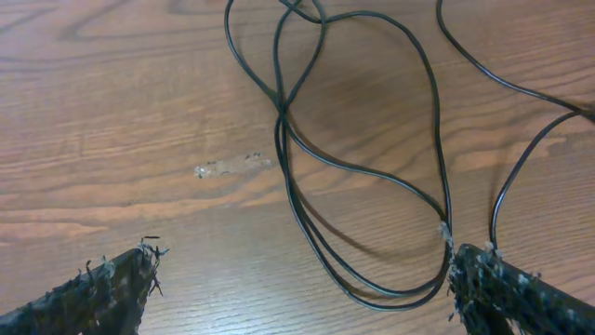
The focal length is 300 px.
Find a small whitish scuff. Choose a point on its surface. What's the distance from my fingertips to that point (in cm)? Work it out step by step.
Where the fingertips would meet: pixel (293, 277), depth: about 9.5 cm
Small whitish scuff: pixel (232, 167), depth: about 32.2 cm
Forward = object depth - fingertip depth = 32.2 - 9.5 = 22.7 cm
Right of the fingertips: about -6.6 cm
Down from the fingertips: about -3.3 cm
Distance = sqrt(forward^2 + right^2 + down^2) = sqrt(22.7^2 + (-6.6)^2 + (-3.3)^2) = 23.9 cm
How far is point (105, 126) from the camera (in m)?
0.341
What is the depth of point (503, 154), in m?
0.311
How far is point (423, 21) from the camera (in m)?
0.350
